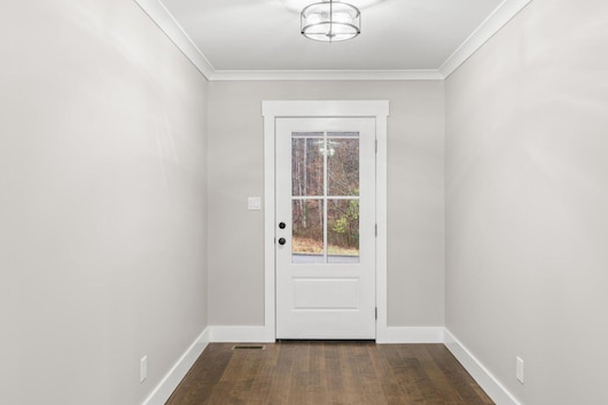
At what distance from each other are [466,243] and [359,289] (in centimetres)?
110

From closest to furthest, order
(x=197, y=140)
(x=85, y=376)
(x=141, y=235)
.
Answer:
(x=85, y=376)
(x=141, y=235)
(x=197, y=140)

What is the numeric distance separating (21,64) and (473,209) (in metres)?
2.89

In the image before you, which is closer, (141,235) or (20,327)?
(20,327)

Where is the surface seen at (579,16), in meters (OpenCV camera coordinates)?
(1.17, -0.79, 2.02)

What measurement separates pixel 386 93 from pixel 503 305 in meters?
2.15

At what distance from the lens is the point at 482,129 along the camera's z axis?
325 cm

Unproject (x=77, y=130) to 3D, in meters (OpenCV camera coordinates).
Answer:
(-0.89, -0.29, 1.92)

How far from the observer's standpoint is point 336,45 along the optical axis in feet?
11.5

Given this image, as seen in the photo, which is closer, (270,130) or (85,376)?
(85,376)

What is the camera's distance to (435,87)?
423 cm

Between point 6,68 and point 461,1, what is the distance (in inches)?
91.0

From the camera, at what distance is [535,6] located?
2446 millimetres

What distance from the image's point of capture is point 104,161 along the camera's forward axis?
7.14ft

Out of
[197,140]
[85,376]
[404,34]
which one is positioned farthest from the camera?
[197,140]

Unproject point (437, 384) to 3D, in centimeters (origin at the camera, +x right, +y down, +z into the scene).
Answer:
(92, 125, 329)

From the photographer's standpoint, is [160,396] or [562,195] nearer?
[562,195]

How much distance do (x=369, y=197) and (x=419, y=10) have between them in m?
1.81

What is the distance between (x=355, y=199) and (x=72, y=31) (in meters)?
2.83

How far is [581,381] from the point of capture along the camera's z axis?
6.66 ft

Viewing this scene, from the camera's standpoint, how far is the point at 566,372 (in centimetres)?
215

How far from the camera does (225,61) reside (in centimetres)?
392

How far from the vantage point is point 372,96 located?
425 centimetres
